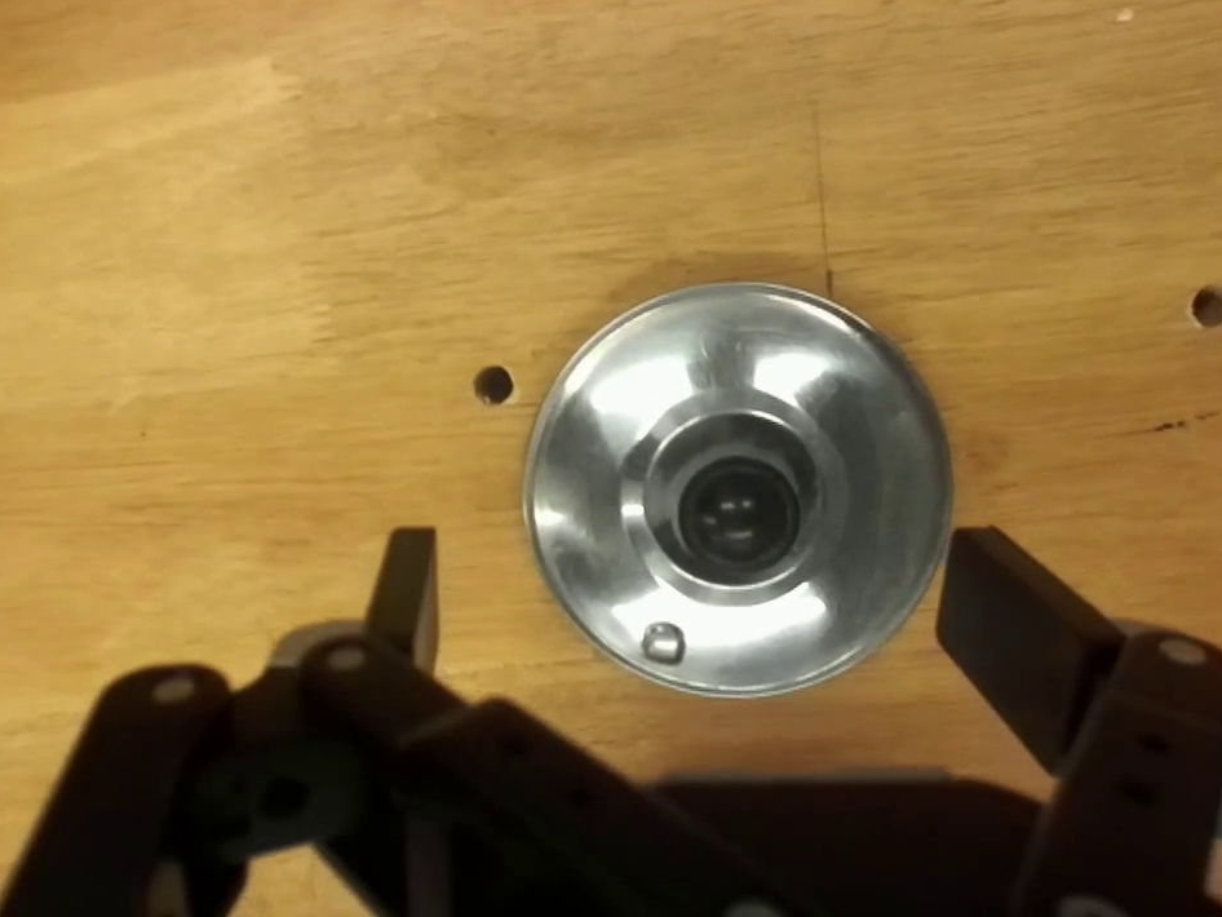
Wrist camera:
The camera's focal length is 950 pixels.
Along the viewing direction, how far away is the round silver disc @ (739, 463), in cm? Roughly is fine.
I'd estimate 20 centimetres.
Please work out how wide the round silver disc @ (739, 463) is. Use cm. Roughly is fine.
About 9 centimetres, judging by the image.
